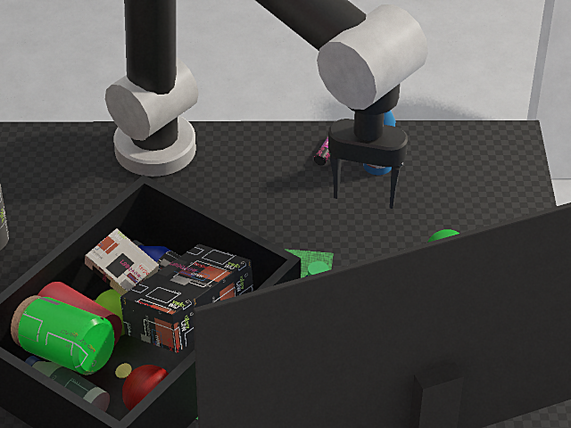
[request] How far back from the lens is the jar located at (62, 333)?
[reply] about 2.10 metres
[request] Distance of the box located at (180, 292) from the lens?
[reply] about 2.15 metres
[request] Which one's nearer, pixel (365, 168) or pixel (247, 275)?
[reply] pixel (247, 275)
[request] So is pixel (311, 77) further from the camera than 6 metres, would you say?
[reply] no
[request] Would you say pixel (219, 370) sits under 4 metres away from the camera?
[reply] yes
